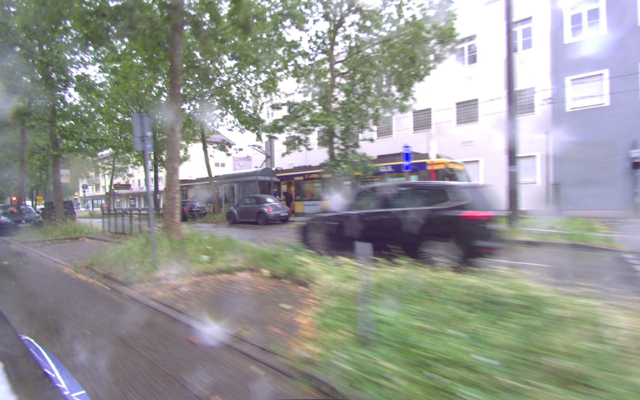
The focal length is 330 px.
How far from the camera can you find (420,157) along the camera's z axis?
15.4 m

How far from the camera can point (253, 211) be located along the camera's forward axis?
1657 cm

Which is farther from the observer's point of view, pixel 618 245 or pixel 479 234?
pixel 618 245

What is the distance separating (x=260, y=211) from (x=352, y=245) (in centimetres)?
1000

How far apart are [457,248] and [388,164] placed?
1090 cm

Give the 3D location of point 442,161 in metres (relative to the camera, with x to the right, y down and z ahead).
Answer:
(5.65, -1.63, 14.71)

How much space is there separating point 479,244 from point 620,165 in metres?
16.9

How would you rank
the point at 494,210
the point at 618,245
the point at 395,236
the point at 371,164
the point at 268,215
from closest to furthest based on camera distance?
1. the point at 494,210
2. the point at 395,236
3. the point at 618,245
4. the point at 371,164
5. the point at 268,215

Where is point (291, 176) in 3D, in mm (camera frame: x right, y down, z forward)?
(-1478, -1352, 20654)

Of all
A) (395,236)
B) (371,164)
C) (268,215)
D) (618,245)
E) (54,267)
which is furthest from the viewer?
(268,215)

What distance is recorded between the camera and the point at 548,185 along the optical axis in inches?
723

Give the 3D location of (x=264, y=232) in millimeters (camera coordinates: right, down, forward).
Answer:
(-1969, 1268, 13071)

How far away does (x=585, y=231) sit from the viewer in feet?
29.0

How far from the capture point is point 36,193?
56.4 m

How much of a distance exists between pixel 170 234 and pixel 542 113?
66.9ft

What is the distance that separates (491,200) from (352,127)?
324 inches

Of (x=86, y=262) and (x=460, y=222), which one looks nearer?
(x=460, y=222)

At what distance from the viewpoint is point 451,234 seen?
5712 millimetres

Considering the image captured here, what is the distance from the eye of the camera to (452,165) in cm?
1452

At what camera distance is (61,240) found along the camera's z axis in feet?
40.0

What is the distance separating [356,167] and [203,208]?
7.15 m

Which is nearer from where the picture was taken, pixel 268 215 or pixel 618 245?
pixel 618 245

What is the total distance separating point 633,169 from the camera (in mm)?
16271
